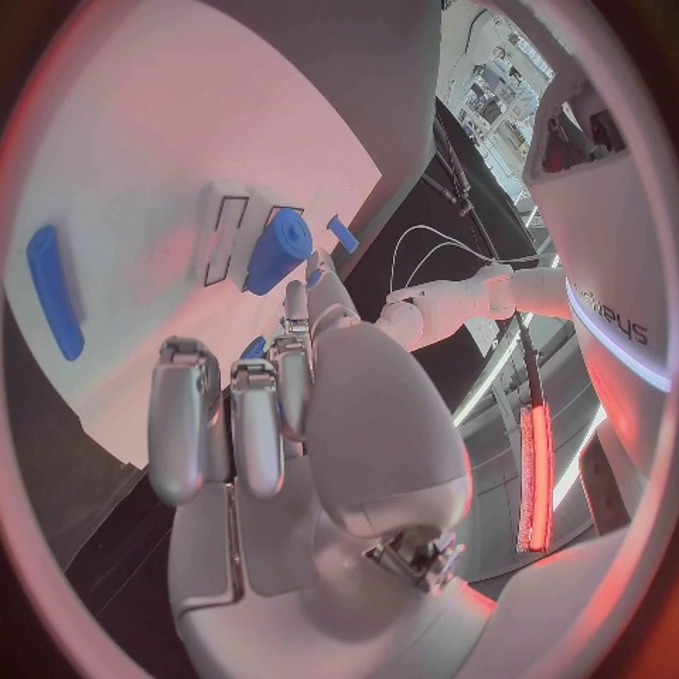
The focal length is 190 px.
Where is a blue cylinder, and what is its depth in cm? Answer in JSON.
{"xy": [286, 241], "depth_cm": 11.7}
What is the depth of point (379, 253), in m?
0.714
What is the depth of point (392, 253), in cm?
70.1
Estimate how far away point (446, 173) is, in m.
0.562
